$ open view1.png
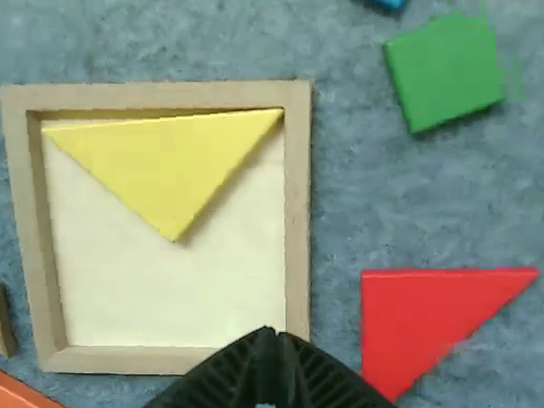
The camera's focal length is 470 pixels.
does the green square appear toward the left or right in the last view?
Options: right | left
right

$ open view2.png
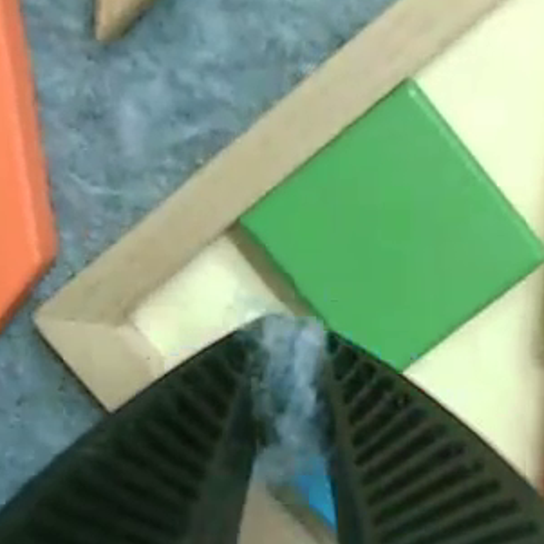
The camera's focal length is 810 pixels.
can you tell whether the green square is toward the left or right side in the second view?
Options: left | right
right

